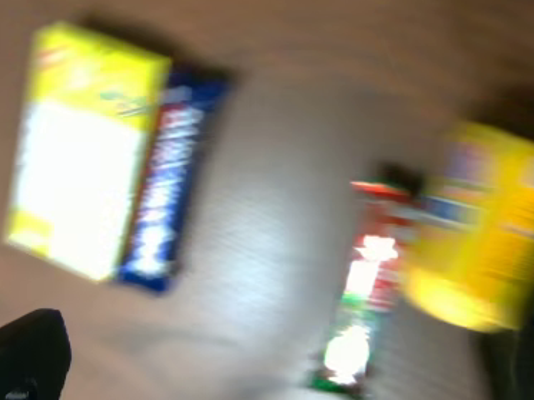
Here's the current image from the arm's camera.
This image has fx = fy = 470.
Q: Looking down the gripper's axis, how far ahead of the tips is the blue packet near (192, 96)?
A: 8 in in the pointing direction.
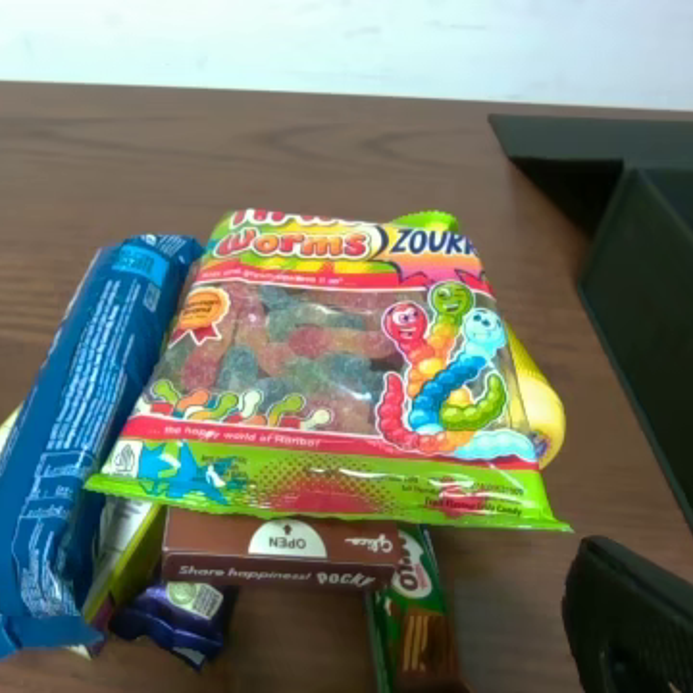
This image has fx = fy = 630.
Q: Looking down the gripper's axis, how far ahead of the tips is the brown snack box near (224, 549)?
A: 3 in in the pointing direction.
